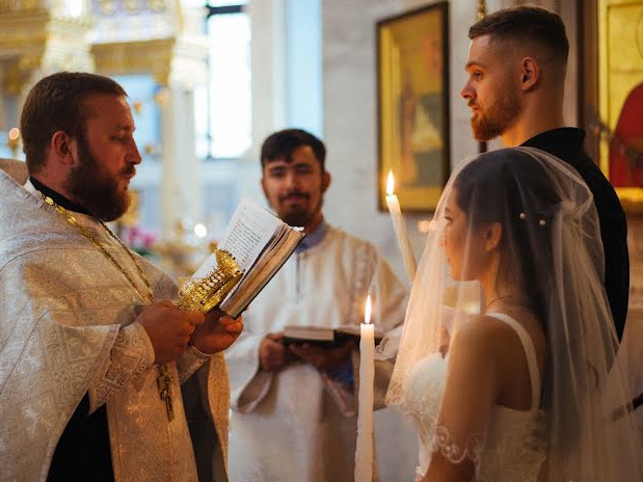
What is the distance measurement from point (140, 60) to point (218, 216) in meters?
2.10

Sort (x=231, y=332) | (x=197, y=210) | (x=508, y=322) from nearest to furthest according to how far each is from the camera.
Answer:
(x=508, y=322), (x=231, y=332), (x=197, y=210)

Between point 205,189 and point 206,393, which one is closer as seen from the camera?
point 206,393

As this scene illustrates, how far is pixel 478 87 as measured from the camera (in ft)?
7.89

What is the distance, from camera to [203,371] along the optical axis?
2830 mm

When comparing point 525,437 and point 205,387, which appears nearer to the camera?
point 525,437

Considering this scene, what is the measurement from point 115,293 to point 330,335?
1127 millimetres

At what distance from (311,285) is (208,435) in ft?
4.50

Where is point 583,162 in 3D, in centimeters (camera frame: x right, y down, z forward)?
(62, -19, 240)

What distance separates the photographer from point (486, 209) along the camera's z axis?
2.04m

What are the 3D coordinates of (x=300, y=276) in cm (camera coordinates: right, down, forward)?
(-9, 15, 415)

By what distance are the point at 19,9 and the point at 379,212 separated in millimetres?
6434

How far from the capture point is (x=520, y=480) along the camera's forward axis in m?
2.07

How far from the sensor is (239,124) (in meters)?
13.4

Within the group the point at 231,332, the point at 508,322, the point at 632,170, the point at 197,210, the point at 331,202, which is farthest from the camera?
the point at 197,210

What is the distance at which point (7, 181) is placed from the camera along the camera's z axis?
8.43 ft

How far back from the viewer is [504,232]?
2052 millimetres

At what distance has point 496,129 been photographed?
241 cm

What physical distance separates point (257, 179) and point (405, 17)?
19.9 ft

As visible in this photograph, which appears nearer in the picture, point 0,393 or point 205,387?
point 0,393

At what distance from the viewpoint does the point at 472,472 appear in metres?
2.04

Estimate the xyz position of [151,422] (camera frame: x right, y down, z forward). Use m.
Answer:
(-0.44, 0.47, 2.57)

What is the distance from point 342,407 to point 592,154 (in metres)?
1.74
